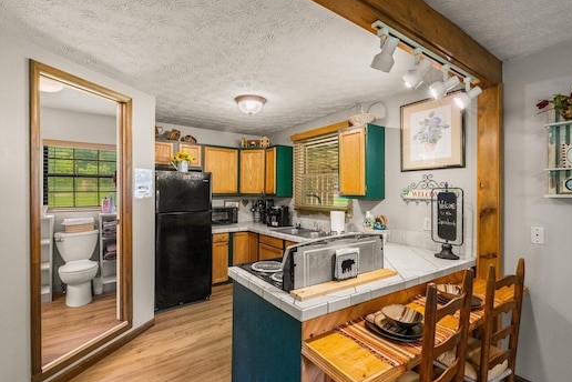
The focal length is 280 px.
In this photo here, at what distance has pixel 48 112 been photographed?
3500 millimetres

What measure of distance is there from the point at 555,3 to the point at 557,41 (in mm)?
540

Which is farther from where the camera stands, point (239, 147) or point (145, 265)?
point (239, 147)

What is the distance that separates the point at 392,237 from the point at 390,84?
4.92ft

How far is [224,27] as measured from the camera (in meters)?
1.74

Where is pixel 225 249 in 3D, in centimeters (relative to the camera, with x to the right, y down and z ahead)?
(-89, 84, 396)

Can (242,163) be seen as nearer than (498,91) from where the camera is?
No

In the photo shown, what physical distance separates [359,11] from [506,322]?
2.48 meters

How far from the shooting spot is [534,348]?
6.96ft

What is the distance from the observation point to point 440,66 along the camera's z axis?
197 centimetres

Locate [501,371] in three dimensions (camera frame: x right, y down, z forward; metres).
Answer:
(1.21, 1.03, 1.66)

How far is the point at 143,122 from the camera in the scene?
2.72m

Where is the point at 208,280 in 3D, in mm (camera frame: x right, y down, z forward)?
(-996, 1142, 3473)

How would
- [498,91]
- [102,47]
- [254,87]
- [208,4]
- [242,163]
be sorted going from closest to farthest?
[208,4] → [102,47] → [498,91] → [254,87] → [242,163]

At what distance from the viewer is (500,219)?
7.45ft

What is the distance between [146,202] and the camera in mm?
2765

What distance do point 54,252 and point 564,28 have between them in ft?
17.1

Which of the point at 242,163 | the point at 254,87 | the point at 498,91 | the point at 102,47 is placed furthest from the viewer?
the point at 242,163

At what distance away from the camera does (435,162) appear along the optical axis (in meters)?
2.72

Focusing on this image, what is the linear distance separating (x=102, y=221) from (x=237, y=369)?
2.88m

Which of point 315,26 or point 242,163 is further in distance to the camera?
point 242,163

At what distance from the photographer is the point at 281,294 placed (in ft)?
4.59

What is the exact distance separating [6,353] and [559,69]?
4074mm
